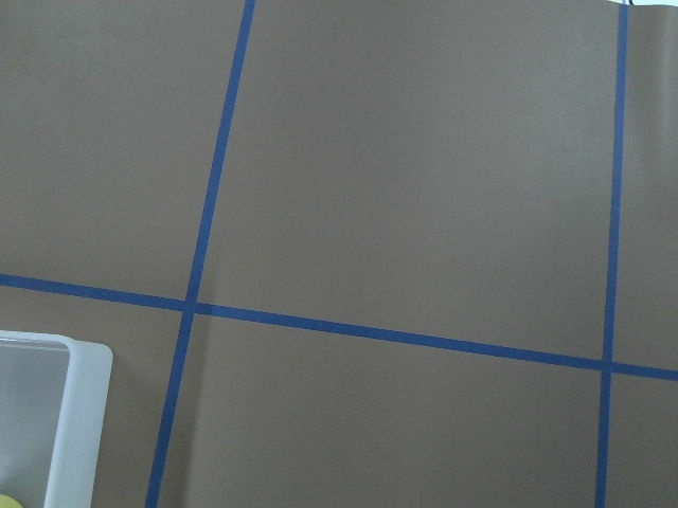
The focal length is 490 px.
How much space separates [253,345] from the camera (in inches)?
17.48

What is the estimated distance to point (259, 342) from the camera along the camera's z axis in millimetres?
445

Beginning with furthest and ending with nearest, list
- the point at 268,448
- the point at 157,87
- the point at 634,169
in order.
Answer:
the point at 634,169, the point at 157,87, the point at 268,448

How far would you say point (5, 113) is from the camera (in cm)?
45.1

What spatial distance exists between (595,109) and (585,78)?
35 millimetres

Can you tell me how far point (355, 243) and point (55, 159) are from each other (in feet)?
0.938

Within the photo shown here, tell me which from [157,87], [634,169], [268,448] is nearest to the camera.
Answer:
[268,448]

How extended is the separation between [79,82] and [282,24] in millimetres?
202

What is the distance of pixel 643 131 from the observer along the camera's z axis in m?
0.518

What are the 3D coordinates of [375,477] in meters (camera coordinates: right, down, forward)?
(0.032, 0.196, 0.437)

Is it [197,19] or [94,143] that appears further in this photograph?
[197,19]

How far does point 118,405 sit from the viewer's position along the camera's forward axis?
1.393 ft

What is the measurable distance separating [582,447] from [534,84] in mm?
364

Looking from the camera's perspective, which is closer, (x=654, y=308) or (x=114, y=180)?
(x=114, y=180)

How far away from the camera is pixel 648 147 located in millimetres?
516

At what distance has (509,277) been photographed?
478 millimetres

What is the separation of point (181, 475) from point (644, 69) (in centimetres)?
61.7

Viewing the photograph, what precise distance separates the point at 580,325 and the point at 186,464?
15.16 inches

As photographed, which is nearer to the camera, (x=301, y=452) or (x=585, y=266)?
(x=301, y=452)

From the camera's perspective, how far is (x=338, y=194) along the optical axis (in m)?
0.473

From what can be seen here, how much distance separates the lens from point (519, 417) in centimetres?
45.8

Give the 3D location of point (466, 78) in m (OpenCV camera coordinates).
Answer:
(0.131, -0.183, 0.507)

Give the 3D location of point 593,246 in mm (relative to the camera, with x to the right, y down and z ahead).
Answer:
(254, -11, 492)
